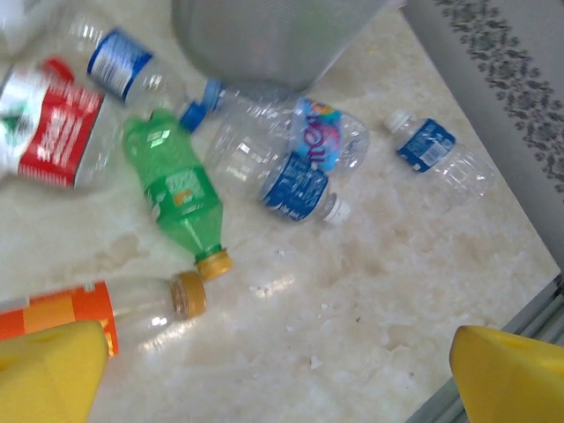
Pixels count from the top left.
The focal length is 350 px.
from the camera's view, the blue-labelled bottle at (299,189) is, relative to the red-labelled bottle at (53,132), on the right.
Going from the red-labelled bottle at (53,132) to the green bottle at (176,189) in camera left/right, up/down and forward/back terms: 9.3 centimetres to the right, 4.4 centimetres down and 1.9 centimetres forward.
